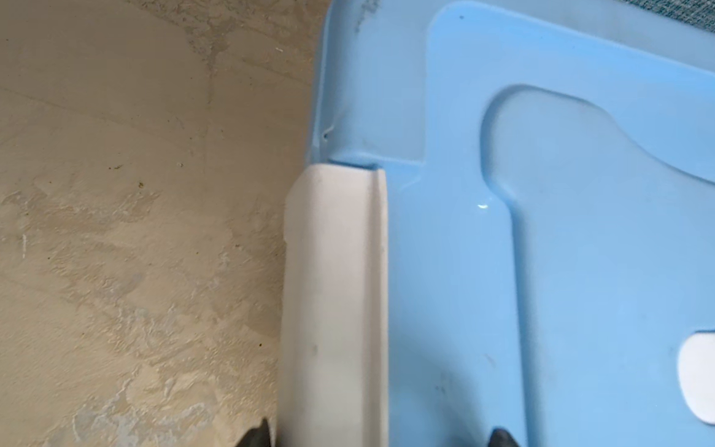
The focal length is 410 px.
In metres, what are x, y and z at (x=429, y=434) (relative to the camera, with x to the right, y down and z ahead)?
(0.017, 0.045, 0.094)

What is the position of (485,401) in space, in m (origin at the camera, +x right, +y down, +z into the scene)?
(0.031, 0.041, 0.100)

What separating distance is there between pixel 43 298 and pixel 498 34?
25.3 centimetres

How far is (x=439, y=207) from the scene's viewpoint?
0.108 meters

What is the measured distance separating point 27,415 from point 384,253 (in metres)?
0.228

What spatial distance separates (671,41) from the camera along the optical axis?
0.146 m

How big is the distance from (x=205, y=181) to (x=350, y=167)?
0.195 metres

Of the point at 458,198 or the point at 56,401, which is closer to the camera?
the point at 458,198

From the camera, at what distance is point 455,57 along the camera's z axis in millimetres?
120

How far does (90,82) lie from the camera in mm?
262

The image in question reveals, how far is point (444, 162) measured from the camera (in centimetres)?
11.2

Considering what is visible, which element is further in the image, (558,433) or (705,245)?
(705,245)

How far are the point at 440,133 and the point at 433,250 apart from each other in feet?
0.103

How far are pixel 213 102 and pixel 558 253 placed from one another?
0.241 meters

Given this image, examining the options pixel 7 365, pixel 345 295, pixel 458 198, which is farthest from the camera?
pixel 7 365

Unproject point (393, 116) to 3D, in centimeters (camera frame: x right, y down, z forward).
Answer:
(0.9, -2.6, 10.4)

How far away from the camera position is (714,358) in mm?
123

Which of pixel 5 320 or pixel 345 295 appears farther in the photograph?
pixel 5 320

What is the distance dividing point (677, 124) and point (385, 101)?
12.0cm

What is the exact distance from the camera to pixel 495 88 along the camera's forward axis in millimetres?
123

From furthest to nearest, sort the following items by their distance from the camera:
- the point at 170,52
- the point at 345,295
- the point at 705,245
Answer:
the point at 170,52
the point at 705,245
the point at 345,295

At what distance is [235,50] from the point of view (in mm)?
294

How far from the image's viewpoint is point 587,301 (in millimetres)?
114
